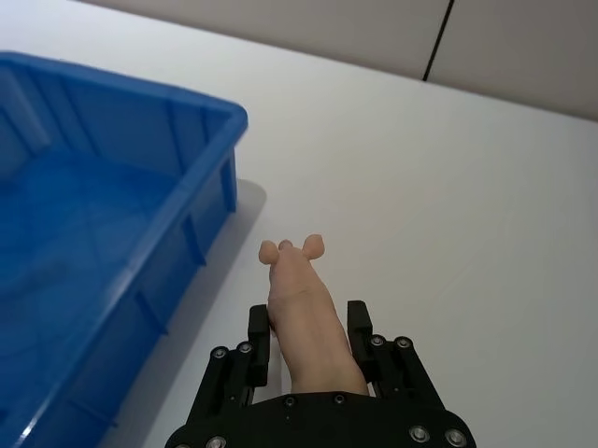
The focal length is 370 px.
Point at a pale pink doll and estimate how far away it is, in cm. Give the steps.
Location: (301, 302)
Endpoints: (272, 330), (336, 311)
Size in pixels = √((336 - 272)² + (330 - 311)²) = 67 px
Real size ≈ 2.8 cm
Distance from the camera = focal length × real size / size in pixels = 370 × 2.8 / 67 = 15.5 cm
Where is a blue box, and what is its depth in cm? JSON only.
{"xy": [141, 102], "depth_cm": 23.0}
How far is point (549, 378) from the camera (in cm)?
20.2
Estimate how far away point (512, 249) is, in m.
0.258
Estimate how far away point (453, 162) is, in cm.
31.5
